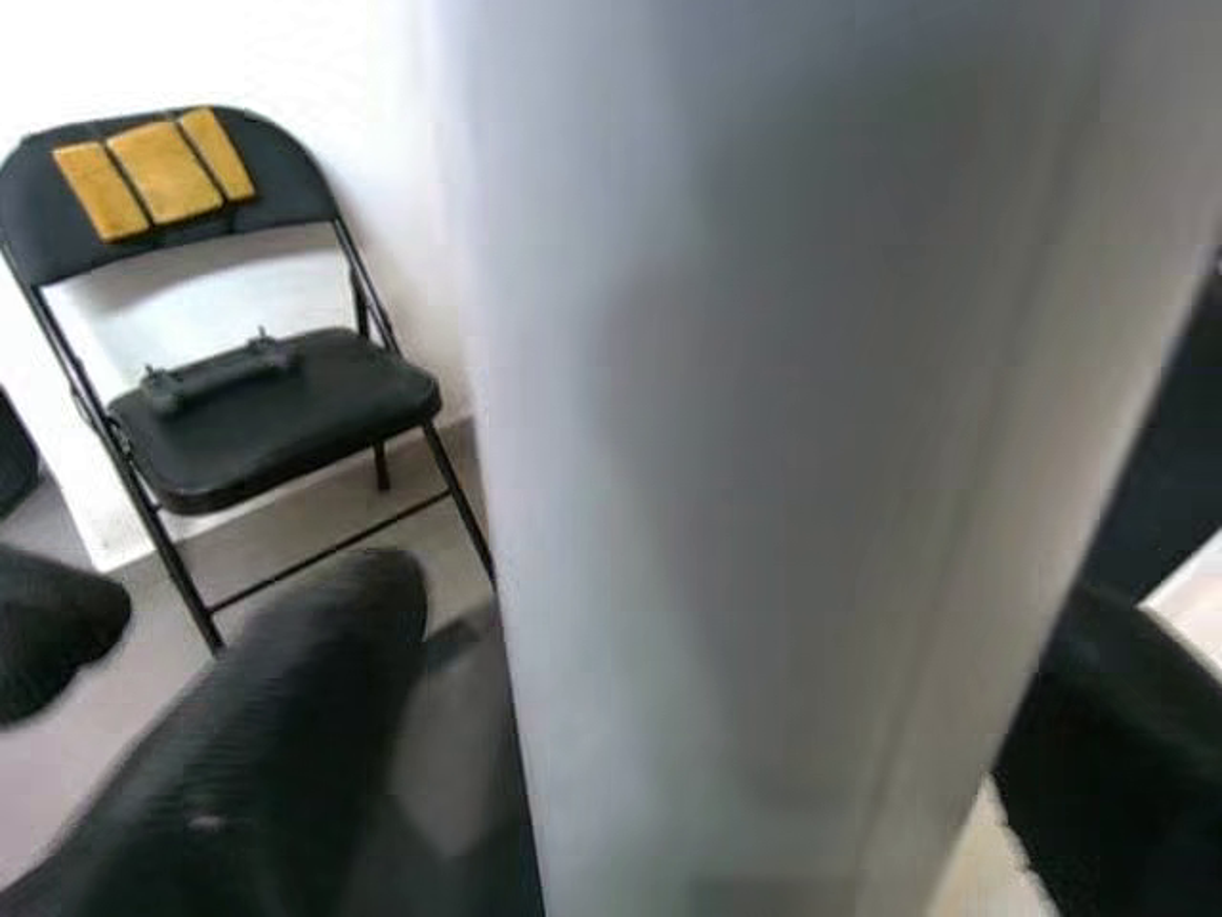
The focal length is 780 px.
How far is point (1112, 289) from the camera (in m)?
0.042
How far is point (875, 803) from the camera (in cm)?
6.4
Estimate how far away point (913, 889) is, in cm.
7.4
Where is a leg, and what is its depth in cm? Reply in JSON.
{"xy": [764, 478], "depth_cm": 4.7}
